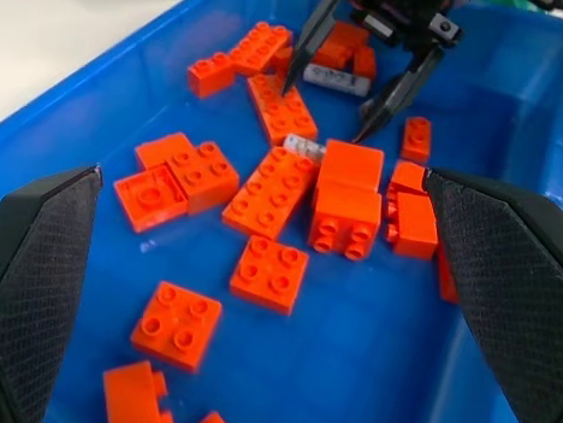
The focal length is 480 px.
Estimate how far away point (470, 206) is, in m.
0.085
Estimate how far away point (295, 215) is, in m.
0.257
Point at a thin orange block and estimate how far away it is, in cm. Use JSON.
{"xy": [270, 271], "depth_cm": 22.2}
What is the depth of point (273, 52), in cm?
34.4
